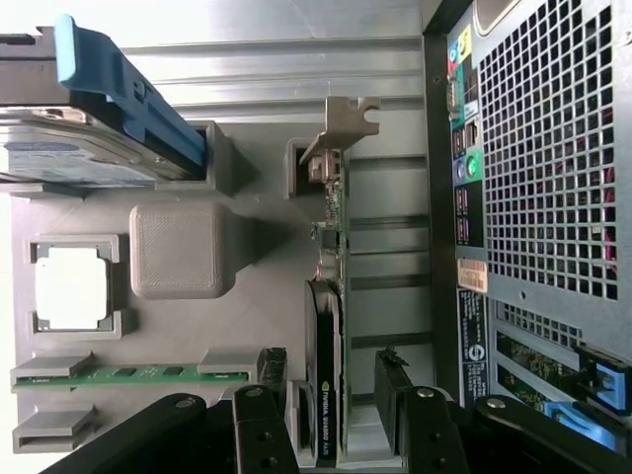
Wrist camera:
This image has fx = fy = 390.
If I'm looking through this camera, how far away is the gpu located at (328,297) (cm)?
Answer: around 18.2 cm
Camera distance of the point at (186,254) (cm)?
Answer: around 11.3 cm
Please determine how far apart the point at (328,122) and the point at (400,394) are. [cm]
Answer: around 8.9 cm
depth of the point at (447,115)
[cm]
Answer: around 24.1 cm
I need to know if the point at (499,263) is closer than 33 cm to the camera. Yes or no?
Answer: yes
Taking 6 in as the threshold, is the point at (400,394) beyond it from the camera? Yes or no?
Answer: no
